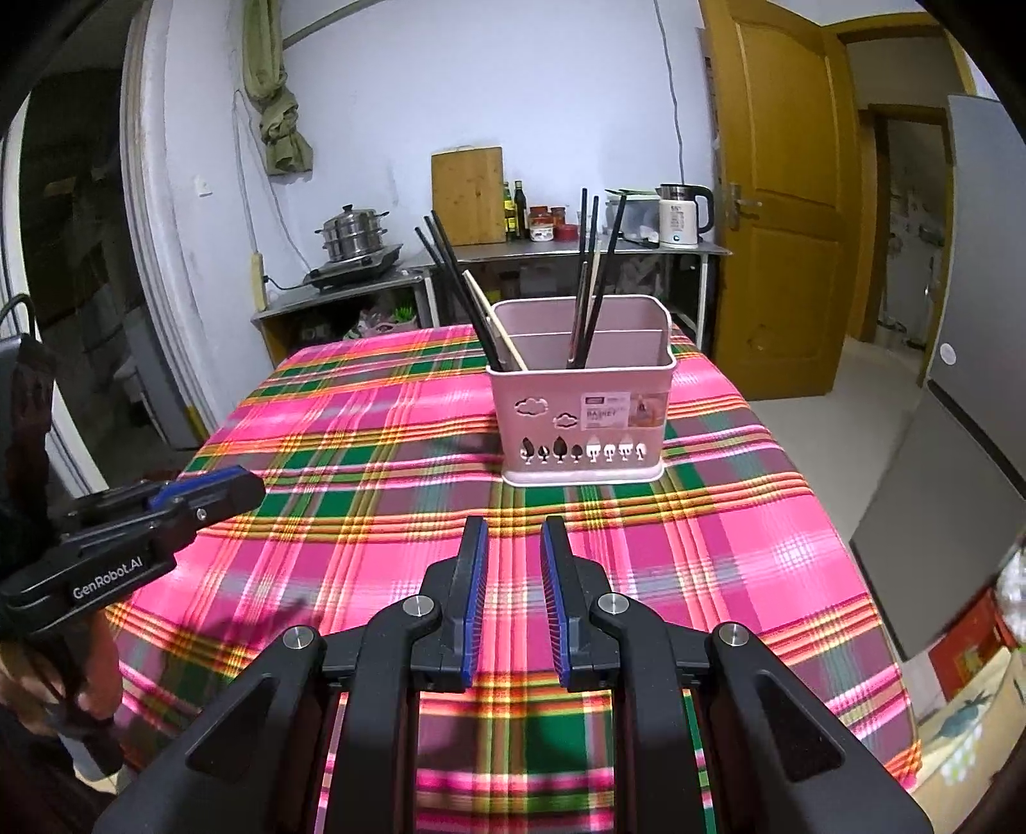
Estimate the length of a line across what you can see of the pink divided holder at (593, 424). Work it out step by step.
Real span ≈ 13.8 cm
Edges: (493, 394), (670, 387)
Span in the image = sqrt((670 - 493)^2 + (394 - 387)^2) = 177 px
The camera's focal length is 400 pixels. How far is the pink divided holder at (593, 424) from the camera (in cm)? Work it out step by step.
Distance = focal length * real span / span in the image = 400 * 13.8 / 177 = 31.2 cm
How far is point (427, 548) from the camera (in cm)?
30.2
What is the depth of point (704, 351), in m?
1.546
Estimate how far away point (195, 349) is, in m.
1.055
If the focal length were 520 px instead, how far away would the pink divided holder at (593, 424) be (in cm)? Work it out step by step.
Distance = focal length * real span / span in the image = 520 * 13.8 / 177 = 40.5 cm
